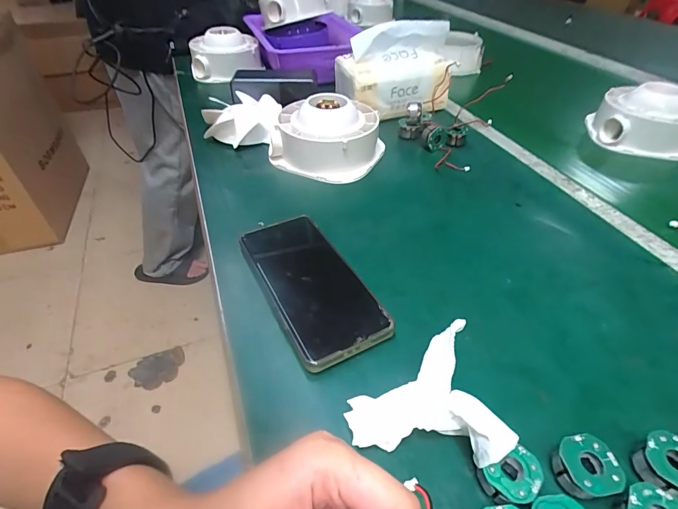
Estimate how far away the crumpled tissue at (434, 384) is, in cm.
22.9
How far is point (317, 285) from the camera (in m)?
0.319
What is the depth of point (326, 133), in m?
0.440
